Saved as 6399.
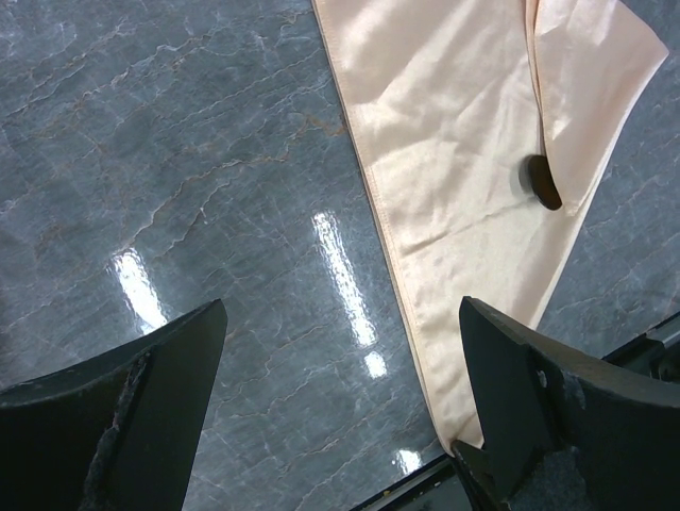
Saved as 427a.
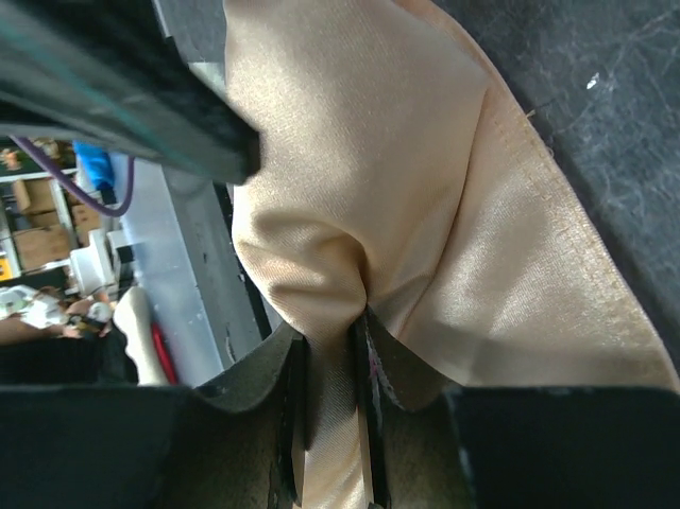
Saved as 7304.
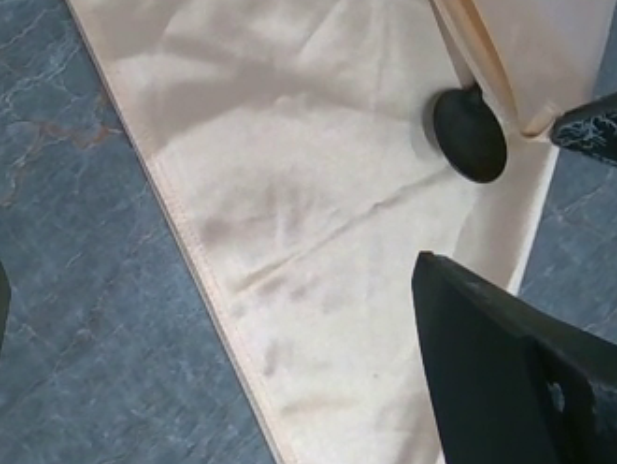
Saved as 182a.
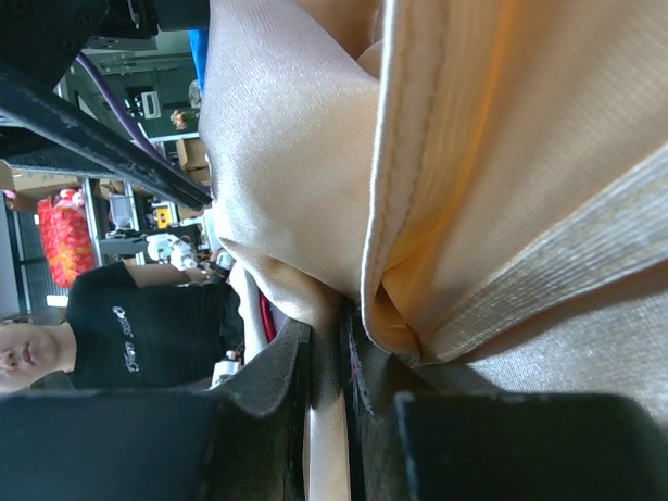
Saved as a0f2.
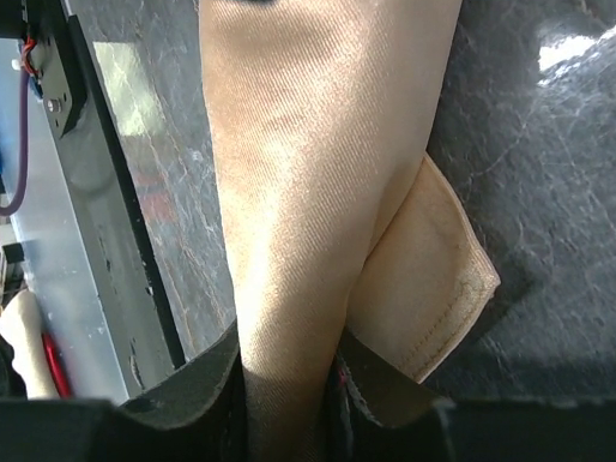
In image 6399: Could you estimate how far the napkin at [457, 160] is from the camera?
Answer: 348 mm
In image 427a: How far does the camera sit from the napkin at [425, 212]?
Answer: 111 mm
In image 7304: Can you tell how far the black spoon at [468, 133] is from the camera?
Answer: 391 mm
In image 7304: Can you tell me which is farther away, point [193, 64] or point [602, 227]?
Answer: point [602, 227]
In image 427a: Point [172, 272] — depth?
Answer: 468 mm
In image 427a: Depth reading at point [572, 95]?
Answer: 85 mm
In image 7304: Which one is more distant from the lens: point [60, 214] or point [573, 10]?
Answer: point [573, 10]
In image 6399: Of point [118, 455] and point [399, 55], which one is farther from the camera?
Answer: point [399, 55]
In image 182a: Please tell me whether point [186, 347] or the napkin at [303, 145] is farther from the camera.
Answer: point [186, 347]
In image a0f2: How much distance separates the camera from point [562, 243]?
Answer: 91 mm
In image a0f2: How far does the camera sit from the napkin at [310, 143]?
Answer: 92 mm
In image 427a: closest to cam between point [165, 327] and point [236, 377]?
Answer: point [236, 377]
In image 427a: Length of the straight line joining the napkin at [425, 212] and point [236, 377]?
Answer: 63 mm
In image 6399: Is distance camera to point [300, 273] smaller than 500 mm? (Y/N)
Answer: Y
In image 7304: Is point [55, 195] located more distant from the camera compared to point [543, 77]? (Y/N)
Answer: N
